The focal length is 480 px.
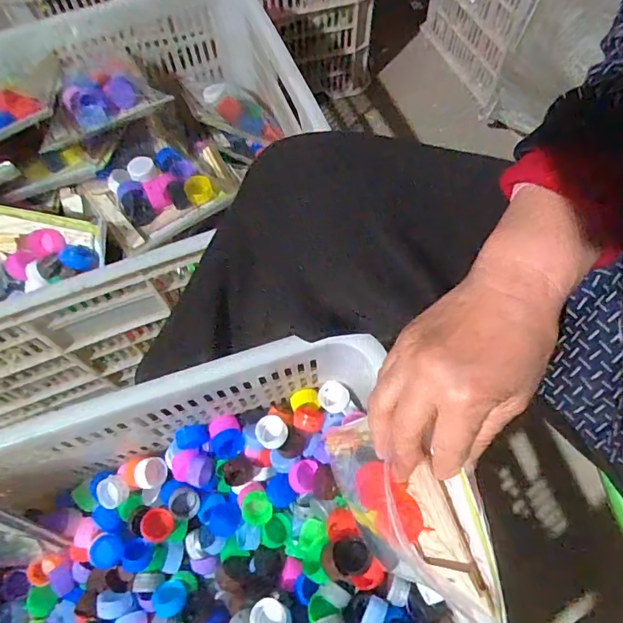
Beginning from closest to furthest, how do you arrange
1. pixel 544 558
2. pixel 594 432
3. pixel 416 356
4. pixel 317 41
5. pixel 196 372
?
pixel 416 356 → pixel 594 432 → pixel 196 372 → pixel 544 558 → pixel 317 41

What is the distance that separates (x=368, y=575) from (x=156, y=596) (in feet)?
0.711

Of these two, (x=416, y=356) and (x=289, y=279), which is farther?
(x=289, y=279)

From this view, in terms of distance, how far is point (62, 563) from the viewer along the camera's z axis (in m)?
0.551

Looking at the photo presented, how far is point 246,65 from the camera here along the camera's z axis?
2.327 ft

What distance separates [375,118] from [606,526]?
2.581 feet

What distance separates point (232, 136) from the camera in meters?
0.653

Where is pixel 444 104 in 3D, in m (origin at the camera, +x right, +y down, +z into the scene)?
(0.263, -0.408, 0.953)

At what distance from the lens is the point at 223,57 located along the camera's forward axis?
72.9 cm

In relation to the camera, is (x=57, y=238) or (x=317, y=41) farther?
(x=317, y=41)

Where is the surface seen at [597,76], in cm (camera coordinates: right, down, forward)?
(18.2, -14.9, 30.6)

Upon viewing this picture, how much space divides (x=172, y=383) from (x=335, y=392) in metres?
0.191

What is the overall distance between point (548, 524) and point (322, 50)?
84.4 centimetres

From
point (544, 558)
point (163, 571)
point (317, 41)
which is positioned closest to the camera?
point (163, 571)

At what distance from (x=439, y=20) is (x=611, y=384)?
87.9 centimetres

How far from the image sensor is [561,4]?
661 mm

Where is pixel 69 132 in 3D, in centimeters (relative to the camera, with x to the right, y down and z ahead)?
(-27.2, -20.1, 54.2)

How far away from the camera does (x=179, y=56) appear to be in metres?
0.720

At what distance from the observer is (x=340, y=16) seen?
0.821m

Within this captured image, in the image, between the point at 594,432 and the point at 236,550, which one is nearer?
the point at 594,432

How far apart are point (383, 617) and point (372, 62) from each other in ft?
3.186

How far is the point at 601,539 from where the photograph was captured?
619 millimetres

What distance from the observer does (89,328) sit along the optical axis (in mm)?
544
